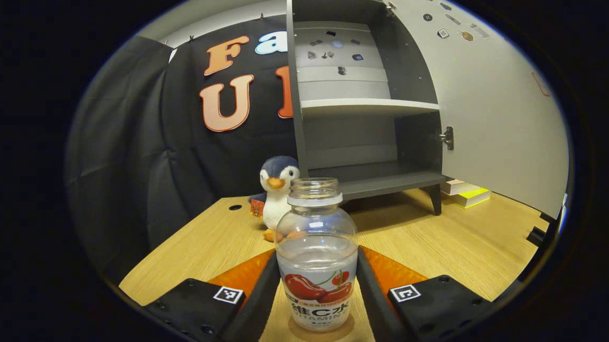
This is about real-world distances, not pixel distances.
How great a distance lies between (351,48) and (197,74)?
0.865 m

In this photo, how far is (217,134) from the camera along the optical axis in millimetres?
781

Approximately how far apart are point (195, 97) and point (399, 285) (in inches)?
43.73

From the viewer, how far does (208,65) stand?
70.1cm

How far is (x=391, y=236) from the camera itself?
348 millimetres

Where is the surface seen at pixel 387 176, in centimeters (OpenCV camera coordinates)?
(22.0, 1.6, 41.1)

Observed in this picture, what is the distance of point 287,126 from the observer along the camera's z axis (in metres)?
0.766

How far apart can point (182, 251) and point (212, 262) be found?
4.75 inches

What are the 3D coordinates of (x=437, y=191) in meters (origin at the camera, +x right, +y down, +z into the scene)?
(0.375, 0.064, 0.370)

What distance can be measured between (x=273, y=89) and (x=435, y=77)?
690mm

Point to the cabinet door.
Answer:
(497,102)

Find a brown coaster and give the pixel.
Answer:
(321, 336)

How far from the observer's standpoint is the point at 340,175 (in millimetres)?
483

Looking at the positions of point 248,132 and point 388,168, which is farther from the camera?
point 248,132

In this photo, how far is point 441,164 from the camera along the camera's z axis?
1.093ft

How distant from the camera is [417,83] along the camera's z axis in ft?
1.183

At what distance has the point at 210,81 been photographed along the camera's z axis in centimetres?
72.3

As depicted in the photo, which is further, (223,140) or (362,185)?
(223,140)

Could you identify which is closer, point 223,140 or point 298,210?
point 298,210
